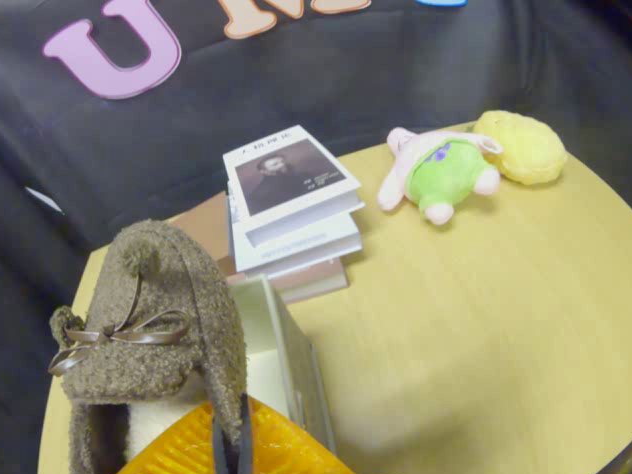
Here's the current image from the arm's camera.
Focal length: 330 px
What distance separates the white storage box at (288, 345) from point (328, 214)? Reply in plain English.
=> About 24.5 cm, straight-line.
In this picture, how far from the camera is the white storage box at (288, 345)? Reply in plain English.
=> Estimated at 23.3 cm.
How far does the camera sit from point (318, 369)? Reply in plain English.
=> 36.3 cm, roughly.
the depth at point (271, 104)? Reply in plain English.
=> Looks like 73.9 cm.
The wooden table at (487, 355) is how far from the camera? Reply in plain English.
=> The camera is 33.0 cm from the wooden table at (487, 355).
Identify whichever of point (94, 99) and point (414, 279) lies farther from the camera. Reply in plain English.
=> Point (94, 99), it's more distant.
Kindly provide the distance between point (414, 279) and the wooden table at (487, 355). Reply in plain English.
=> Around 15.6 cm.
